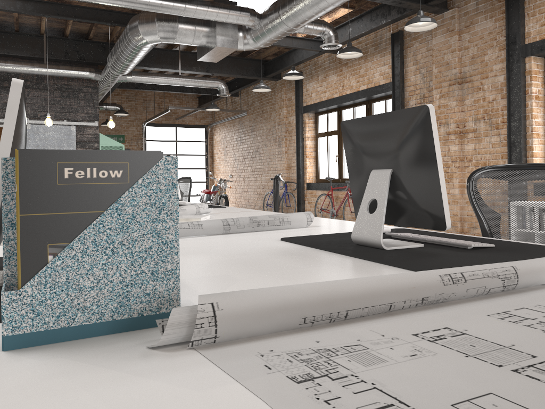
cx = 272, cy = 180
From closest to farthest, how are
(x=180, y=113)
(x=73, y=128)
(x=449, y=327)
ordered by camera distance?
(x=449, y=327) → (x=73, y=128) → (x=180, y=113)

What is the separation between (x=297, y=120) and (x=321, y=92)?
112 cm

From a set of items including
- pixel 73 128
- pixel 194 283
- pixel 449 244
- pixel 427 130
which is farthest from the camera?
pixel 73 128

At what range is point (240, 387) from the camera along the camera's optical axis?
0.58m

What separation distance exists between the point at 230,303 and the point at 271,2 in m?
8.80

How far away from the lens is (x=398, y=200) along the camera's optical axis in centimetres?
168

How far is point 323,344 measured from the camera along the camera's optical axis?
73 cm

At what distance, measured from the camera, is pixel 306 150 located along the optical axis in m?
11.1

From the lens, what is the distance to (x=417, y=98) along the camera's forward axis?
7.91 meters

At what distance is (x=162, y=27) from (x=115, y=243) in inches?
248

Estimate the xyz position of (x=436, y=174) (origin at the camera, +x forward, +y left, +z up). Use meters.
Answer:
(1.53, -0.53, 0.02)

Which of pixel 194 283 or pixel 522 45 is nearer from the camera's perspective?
pixel 194 283

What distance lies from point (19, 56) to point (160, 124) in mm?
6742

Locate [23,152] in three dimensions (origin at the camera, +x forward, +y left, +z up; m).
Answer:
(0.74, 0.39, 0.04)

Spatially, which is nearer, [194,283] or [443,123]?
[194,283]

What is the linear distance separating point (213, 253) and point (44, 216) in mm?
936

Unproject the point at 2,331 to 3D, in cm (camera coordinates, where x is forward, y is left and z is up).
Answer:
(72, 41, -23)

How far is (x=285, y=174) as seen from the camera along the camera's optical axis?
11.9m

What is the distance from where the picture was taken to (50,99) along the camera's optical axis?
9.89 meters

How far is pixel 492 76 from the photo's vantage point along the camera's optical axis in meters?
6.63

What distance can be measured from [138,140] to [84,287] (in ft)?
50.9

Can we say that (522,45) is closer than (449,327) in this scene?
No

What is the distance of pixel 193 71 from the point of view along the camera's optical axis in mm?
10988
